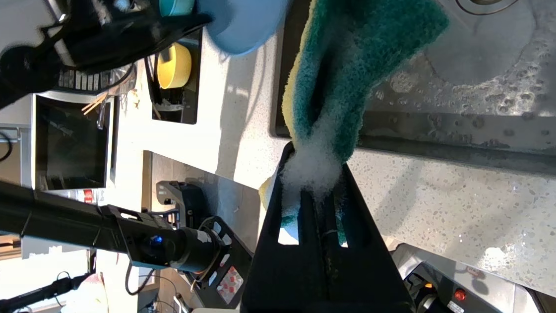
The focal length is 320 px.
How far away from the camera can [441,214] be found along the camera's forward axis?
348mm

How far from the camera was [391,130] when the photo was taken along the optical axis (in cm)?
62.2

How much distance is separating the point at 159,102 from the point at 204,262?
539mm

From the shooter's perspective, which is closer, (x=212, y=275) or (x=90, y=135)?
(x=212, y=275)

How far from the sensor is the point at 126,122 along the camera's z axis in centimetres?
125.4

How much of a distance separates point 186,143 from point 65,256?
1348mm

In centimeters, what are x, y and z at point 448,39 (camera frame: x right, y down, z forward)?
(28.6, -19.6, 53.7)

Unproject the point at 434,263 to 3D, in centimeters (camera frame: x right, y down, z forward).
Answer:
(46.6, 31.7, 94.4)

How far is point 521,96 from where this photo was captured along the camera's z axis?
0.462m

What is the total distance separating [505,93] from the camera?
18.78 inches

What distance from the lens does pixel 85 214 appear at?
529mm

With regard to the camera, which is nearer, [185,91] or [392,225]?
[392,225]

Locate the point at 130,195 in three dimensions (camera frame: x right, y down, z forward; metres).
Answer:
(-0.597, 0.158, 1.294)

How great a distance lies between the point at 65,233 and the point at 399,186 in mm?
512

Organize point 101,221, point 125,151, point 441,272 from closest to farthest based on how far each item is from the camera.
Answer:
point 101,221
point 441,272
point 125,151

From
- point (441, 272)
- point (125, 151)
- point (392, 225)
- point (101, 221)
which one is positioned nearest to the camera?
point (392, 225)

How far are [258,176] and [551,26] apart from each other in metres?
0.491

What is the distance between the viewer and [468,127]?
517 millimetres

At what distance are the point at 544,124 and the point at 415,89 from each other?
0.661ft

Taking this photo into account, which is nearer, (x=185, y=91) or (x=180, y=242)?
(x=180, y=242)

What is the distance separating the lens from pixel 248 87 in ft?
2.061

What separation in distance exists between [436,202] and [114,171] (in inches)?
54.56

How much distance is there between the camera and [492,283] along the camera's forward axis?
32.53 inches
